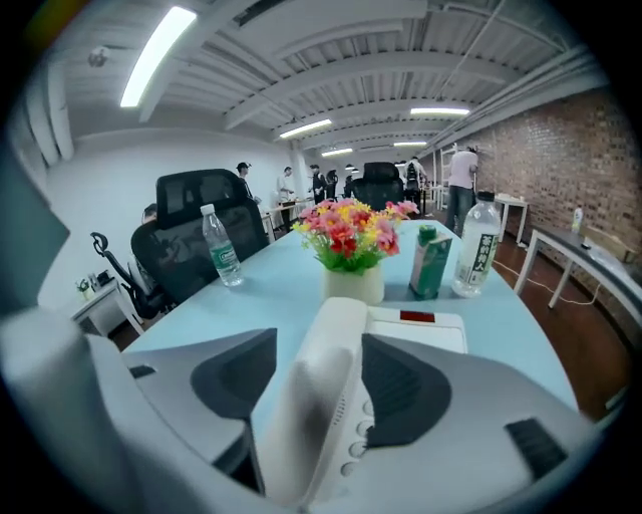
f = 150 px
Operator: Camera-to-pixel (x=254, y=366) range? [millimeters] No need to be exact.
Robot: ~76 mm
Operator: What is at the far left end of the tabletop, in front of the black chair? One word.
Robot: Bottle
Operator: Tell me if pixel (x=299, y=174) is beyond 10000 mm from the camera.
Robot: no
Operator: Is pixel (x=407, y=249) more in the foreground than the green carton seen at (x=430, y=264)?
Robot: no
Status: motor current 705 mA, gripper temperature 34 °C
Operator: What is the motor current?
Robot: 705 mA
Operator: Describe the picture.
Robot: A fisheye view past gripper jaws shows a pale blue table with various items on it, in a white-walled room with a brick wall and people in the background.
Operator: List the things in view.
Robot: Flowers, vase, bottles, green carton, white device, tables, chairs, people, ceiling lights
